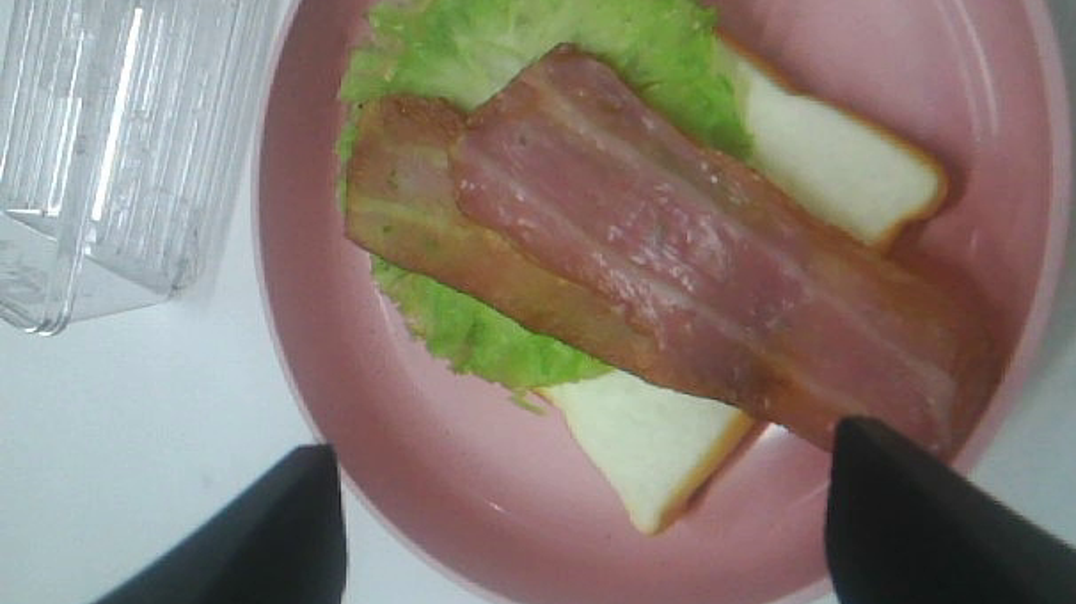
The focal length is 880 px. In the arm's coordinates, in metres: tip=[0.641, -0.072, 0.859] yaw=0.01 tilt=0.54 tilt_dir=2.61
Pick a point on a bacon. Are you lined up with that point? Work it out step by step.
Bacon: at (771, 315)
Spot straight below the gripper: (731, 377)
Offset right in the image ~ 0.008 m
Offset up in the image ~ 0.015 m
Image right, in the arm's axes = (cos(yaw), sin(yaw)) = (cos(0.01), sin(0.01)) = (1.000, 0.010)
Image up, in the arm's axes = (-sin(yaw), cos(yaw)) = (-0.010, 1.000)
Move = offset right * image right + offset up * image up = 0.008 * (1.000, 0.010) + 0.015 * (-0.010, 1.000) = (0.008, 0.015) m
New position = tip + move = (0.641, -0.072) + (0.008, 0.015) = (0.649, -0.057) m
Distance to move = sqrt(0.008**2 + 0.015**2) = 0.017 m
Lined up (within 0.02 m)? 0.017 < 0.02, so yes
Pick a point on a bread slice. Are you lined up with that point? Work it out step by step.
Bread slice: at (657, 439)
Spot straight below the gripper: (731, 377)
Offset right in the image ~ -0.020 m
Offset up in the image ~ -0.018 m
Image right, in the arm's axes = (cos(yaw), sin(yaw)) = (cos(0.01), sin(0.01)) = (1.000, 0.010)
Image up, in the arm's axes = (-sin(yaw), cos(yaw)) = (-0.010, 1.000)
Move = offset right * image right + offset up * image up = -0.020 * (1.000, 0.010) + (-0.018) * (-0.010, 1.000) = (-0.020, -0.018) m
New position = tip + move = (0.641, -0.072) + (-0.020, -0.018) = (0.621, -0.090) m
Distance to move = sqrt((-0.020)**2 + (-0.018)**2) = 0.027 m
Lined up (within 0.02 m)? 0.027 >= 0.02, so no
